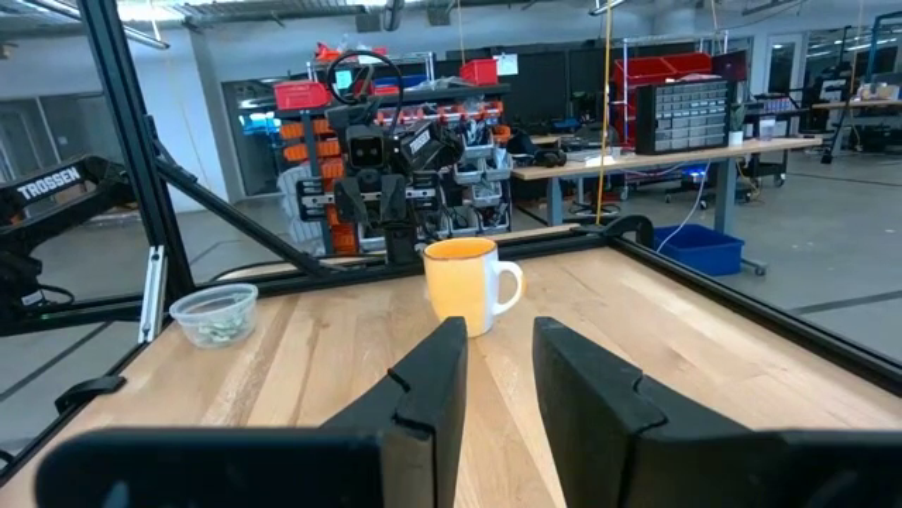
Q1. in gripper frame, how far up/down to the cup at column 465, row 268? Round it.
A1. Move 13 centimeters down.

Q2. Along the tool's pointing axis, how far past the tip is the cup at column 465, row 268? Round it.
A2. Close to 36 centimeters.

